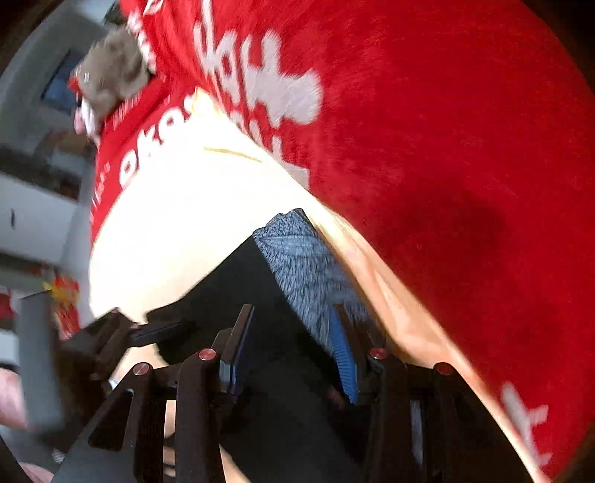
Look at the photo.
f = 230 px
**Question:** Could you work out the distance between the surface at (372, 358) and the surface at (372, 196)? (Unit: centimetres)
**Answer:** It's about 6.9 cm.

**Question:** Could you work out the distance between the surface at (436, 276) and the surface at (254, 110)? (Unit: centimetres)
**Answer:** It's about 14.1 cm.

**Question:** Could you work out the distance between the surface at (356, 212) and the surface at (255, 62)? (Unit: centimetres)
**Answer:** It's about 10.1 cm.

